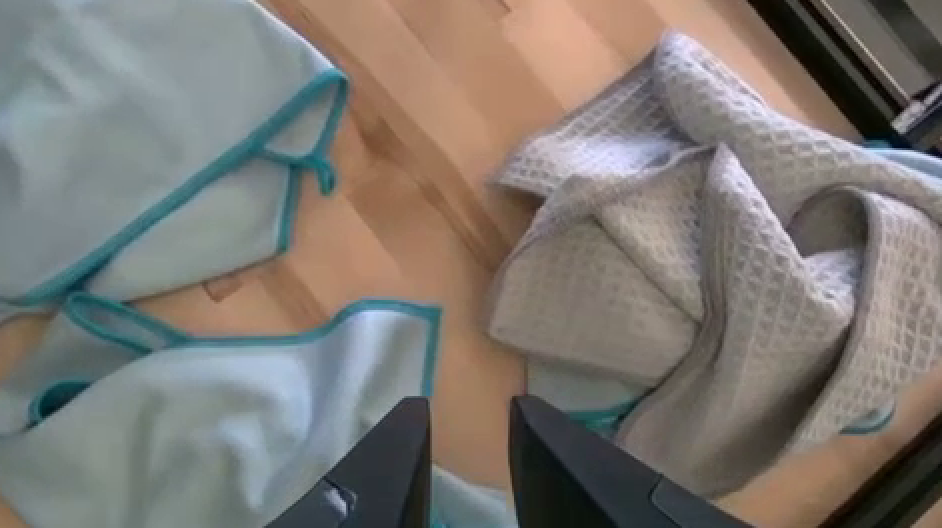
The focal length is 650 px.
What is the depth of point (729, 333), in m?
0.279
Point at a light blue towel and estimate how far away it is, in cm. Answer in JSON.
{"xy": [63, 121], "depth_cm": 28.3}
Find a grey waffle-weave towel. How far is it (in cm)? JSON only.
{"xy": [749, 271], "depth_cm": 27.1}
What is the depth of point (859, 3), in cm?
143.4
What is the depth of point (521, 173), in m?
0.326
